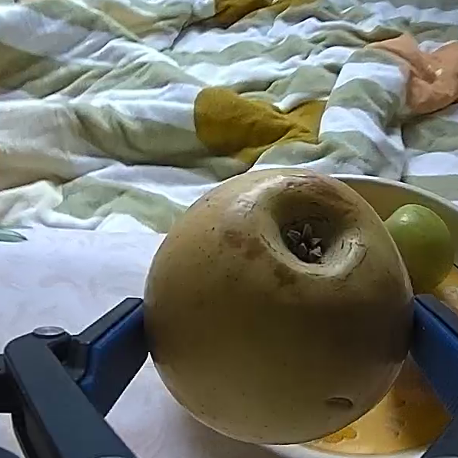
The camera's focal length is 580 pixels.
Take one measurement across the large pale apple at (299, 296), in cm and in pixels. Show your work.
Physical span ~ 5.9 cm
Edge pixels: (155, 361), (398, 253)
Span in the image = sqrt((398 - 155)**2 + (361 - 253)**2) = 266 px
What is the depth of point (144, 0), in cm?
100.8
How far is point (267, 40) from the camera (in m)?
0.975
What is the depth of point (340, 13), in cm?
104.9
